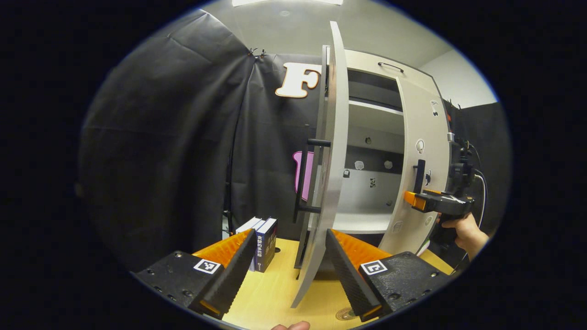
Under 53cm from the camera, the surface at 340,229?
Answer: Yes
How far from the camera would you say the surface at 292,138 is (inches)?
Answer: Looks like 27.5in.
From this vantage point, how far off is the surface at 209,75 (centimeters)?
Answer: Roughly 41.7cm from the viewpoint.
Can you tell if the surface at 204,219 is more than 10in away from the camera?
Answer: Yes
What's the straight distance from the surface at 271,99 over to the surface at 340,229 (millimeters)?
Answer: About 737mm.
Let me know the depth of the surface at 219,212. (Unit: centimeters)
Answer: About 61.5cm.
